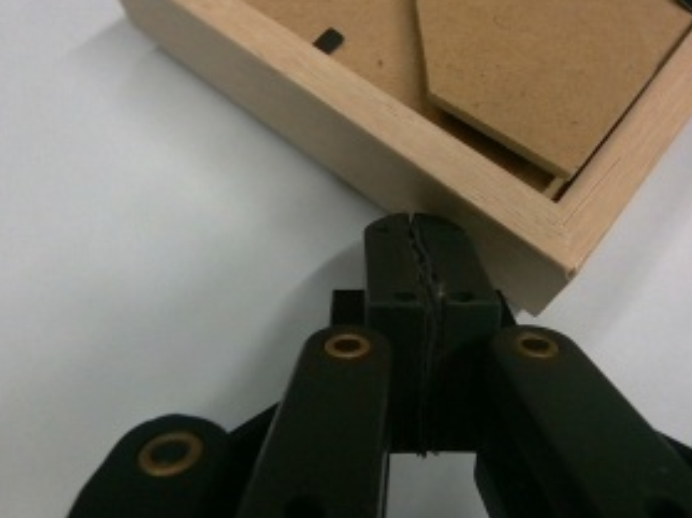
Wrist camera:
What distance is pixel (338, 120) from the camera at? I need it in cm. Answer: 9.2 cm.
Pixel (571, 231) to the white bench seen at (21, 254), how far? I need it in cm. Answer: 11.8 cm.
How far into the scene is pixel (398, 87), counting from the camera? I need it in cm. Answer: 9.9 cm.
